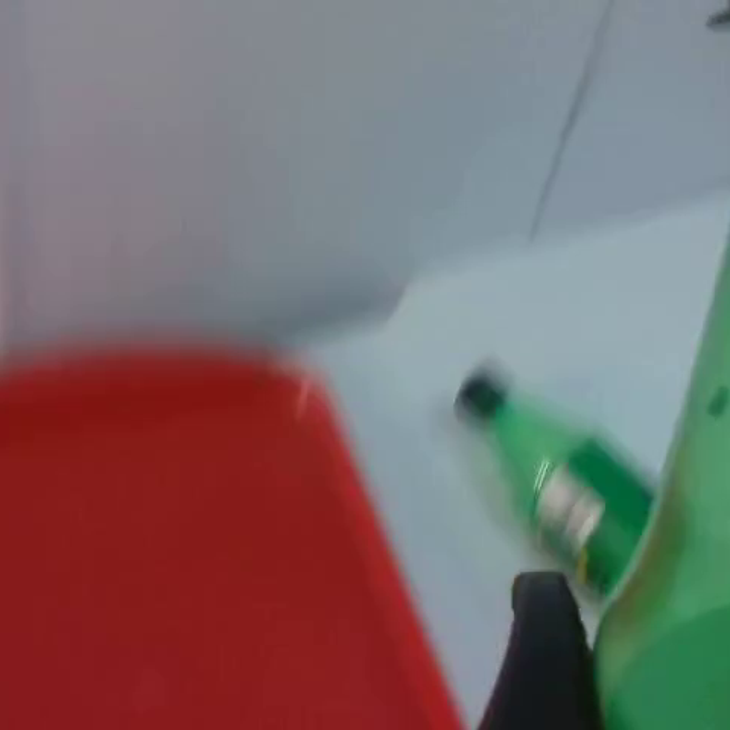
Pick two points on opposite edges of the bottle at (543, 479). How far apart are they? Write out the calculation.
True size ≈ 5.9 cm
Edge pixels: (516, 506), (592, 434)
Size in the image = √((592 − 516)² + (506 − 434)²) = 105 px
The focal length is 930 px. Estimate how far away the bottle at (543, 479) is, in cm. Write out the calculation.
Depth = focal length × true size / size in the image = 930 × 5.9 / 105 = 52.3 cm
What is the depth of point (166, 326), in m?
0.58
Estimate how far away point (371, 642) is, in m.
0.46
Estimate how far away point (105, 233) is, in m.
0.51
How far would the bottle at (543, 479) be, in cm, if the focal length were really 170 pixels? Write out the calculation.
Depth = focal length × true size / size in the image = 170 × 5.9 / 105 = 9.6 cm
